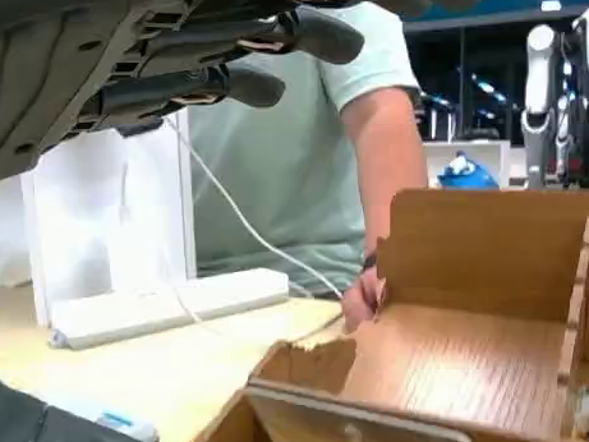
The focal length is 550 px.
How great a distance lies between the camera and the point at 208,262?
81.1 centimetres

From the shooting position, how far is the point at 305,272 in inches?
31.47

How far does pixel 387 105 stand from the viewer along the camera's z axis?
25.71 inches

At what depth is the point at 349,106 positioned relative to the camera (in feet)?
2.23

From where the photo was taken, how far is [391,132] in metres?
0.64

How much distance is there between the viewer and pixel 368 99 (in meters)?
0.66

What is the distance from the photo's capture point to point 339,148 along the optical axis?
0.82 m

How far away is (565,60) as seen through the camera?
1910mm
